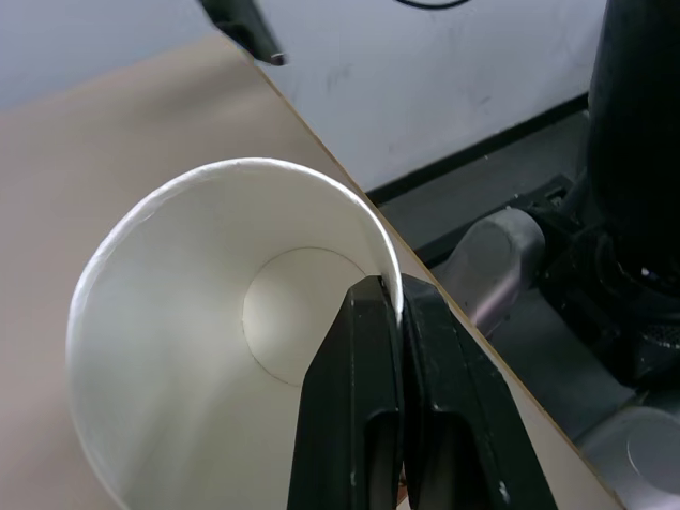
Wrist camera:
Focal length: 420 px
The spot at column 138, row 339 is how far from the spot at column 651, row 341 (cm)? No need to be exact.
44
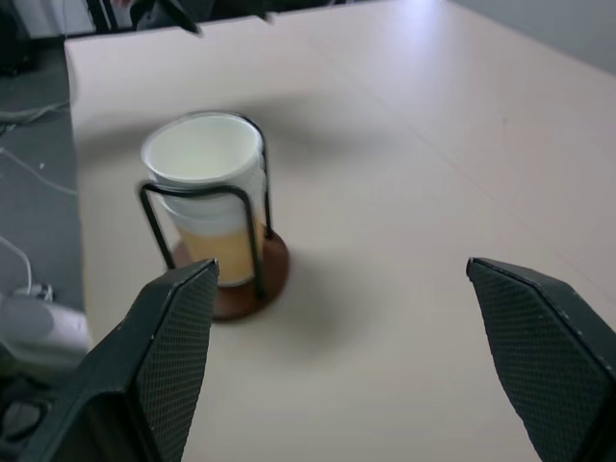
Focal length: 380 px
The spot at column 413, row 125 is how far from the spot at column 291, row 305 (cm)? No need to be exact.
29
